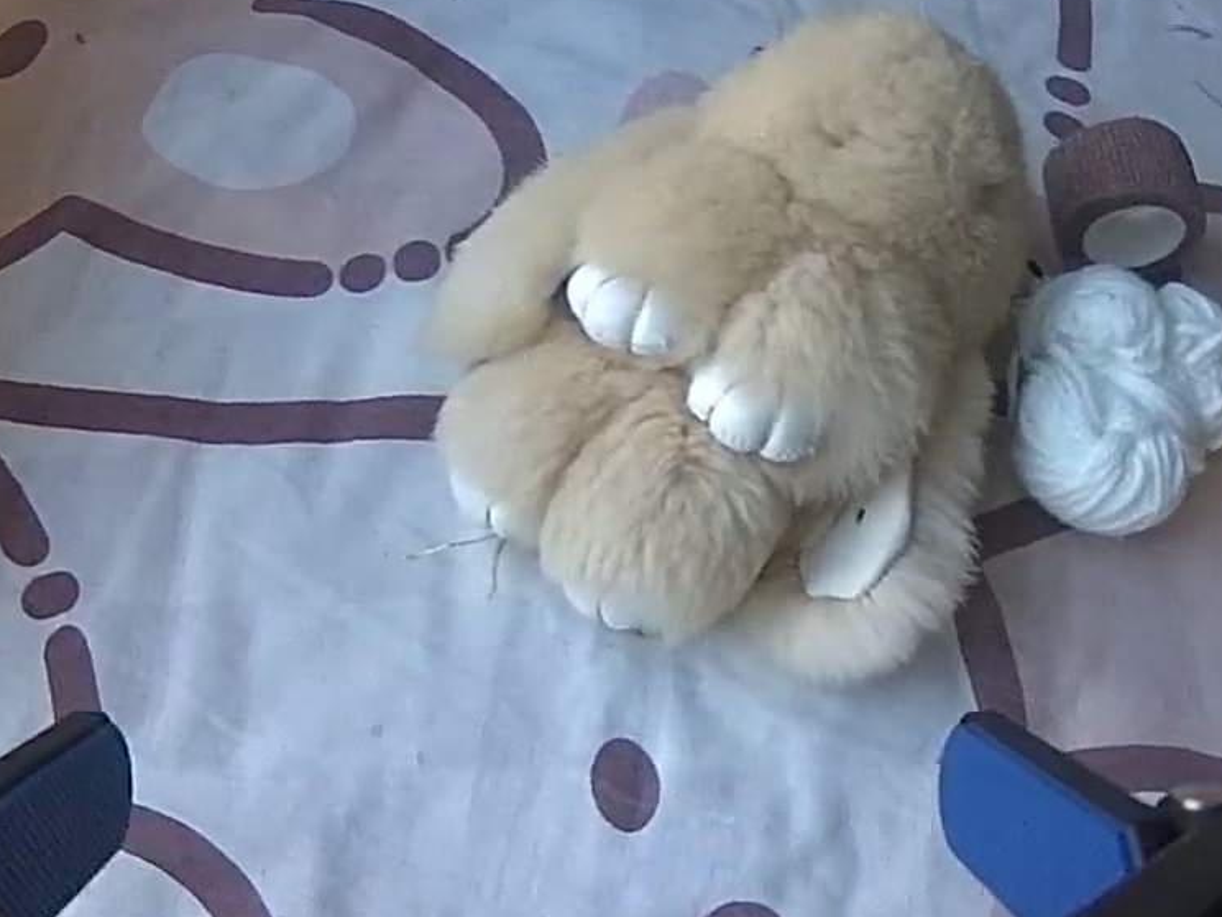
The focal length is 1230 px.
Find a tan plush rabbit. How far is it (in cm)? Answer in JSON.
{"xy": [723, 332], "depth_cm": 23.7}
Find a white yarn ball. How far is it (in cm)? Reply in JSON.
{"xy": [1134, 377], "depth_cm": 26.0}
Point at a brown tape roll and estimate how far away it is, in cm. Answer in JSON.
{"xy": [1125, 199], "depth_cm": 28.5}
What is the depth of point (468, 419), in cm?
26.4
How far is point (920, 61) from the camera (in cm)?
24.3
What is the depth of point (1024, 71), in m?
0.350
